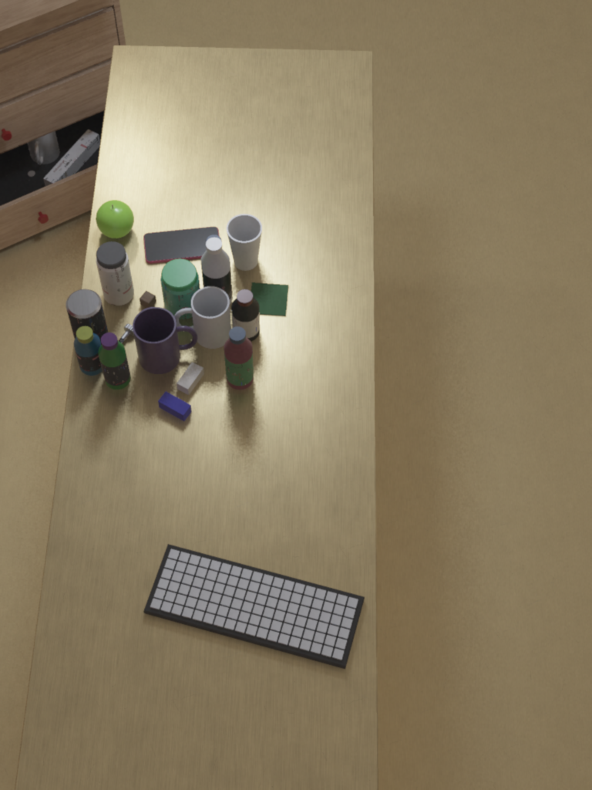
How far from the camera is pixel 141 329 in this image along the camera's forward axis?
2413mm

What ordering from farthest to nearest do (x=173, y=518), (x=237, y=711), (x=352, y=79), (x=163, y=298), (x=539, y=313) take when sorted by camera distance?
(x=539, y=313) > (x=352, y=79) > (x=163, y=298) > (x=173, y=518) > (x=237, y=711)

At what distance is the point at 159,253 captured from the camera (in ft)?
8.418

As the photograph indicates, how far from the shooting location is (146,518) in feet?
7.490

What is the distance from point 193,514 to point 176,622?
0.672 ft

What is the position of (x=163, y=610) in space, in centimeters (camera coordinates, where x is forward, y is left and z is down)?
(217.9, 22.6, 36.8)

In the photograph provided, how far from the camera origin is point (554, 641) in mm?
2837

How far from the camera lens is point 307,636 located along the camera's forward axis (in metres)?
2.156

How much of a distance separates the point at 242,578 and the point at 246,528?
0.105m

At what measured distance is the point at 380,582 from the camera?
2.905m

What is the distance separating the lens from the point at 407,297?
329.8 centimetres

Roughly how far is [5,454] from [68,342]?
34.2cm

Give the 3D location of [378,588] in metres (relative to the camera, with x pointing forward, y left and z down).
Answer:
(2.897, -0.187, 0.439)

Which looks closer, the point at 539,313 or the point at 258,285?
the point at 258,285

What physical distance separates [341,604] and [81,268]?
4.881 ft

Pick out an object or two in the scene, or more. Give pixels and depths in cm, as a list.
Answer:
- bottle (88, 351): 236.1 cm
- cup (244, 240): 255.0 cm

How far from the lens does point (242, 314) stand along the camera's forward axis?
7.859 feet

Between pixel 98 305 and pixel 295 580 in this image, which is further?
pixel 98 305
